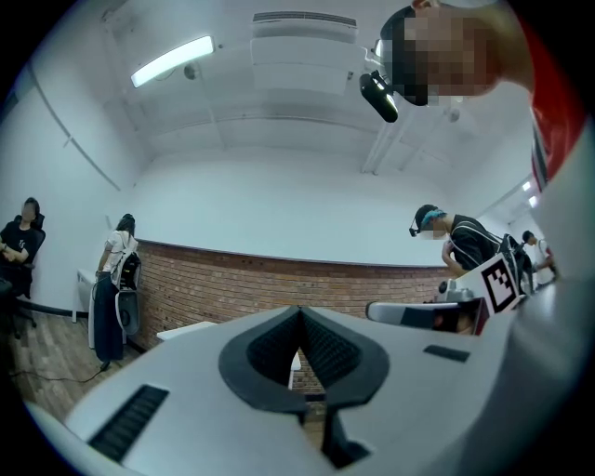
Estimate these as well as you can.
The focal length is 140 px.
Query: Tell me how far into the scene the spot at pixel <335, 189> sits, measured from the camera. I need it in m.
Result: 1.71 metres.
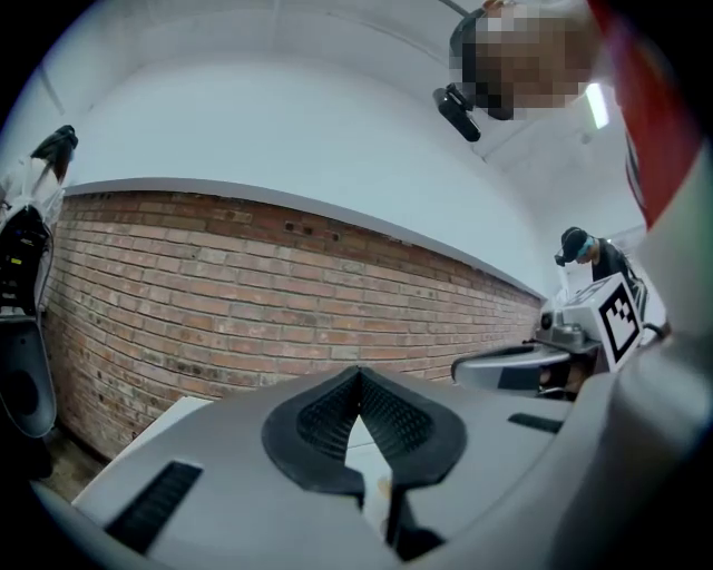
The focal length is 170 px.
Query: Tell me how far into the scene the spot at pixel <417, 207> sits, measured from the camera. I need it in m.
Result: 0.74 metres.
